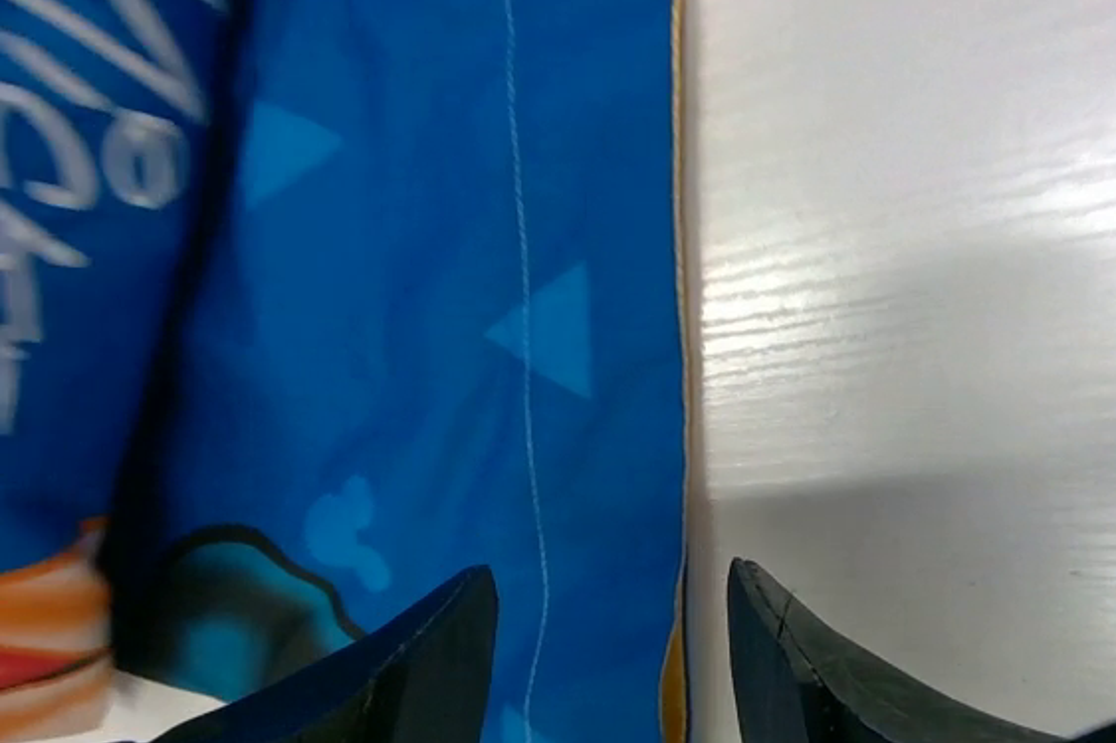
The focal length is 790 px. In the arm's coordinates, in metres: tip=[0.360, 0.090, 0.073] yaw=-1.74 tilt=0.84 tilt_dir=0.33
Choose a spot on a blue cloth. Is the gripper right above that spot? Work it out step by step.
Blue cloth: pixel (429, 353)
Going straight down, the gripper lands at: (712, 527)
Offset right in the image: about -0.081 m
Offset up in the image: about 0.043 m
Image right, in the arm's axes = (cos(yaw), sin(yaw)) = (cos(-1.74), sin(-1.74)) = (-0.168, -0.986)
Image up, in the arm's axes = (-sin(yaw), cos(yaw)) = (0.986, -0.168)
Move = offset right * image right + offset up * image up = -0.081 * (-0.168, -0.986) + 0.043 * (0.986, -0.168) = (0.056, 0.073) m
Target = tip + move = (0.360, 0.090) + (0.056, 0.073) = (0.416, 0.163) m
Length of the move = sqrt(0.056^2 + 0.073^2) = 0.092 m
Lined up (within 0.02 m)? 0.092 >= 0.02, so no
